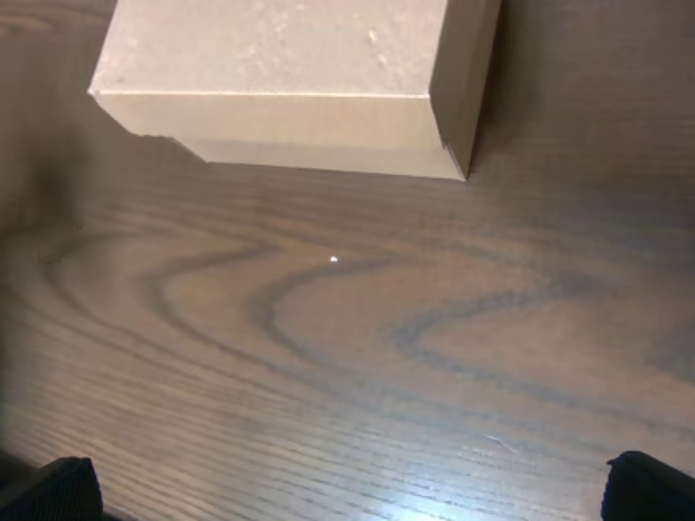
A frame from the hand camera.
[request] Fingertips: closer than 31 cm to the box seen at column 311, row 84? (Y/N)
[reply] Y.
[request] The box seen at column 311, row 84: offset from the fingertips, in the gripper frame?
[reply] 1.7 cm to the left, 5.8 cm up, 18.9 cm forward.
